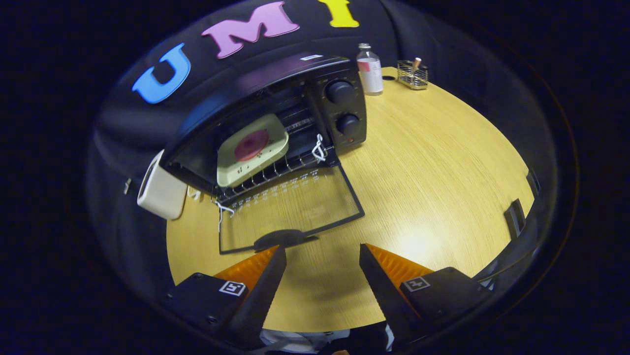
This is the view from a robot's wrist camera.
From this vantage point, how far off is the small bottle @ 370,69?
I'd say 0.29 m.
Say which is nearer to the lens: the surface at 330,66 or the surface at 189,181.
Should be the surface at 330,66.
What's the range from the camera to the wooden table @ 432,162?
About 0.24 m.
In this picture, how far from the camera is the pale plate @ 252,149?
0.27 m.
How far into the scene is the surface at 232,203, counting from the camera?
It's roughly 0.30 m from the lens.
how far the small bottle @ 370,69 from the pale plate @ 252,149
Around 0.36 m.
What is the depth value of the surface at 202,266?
The depth is 0.25 m.
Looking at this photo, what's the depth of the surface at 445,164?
Somewhere near 0.23 m.
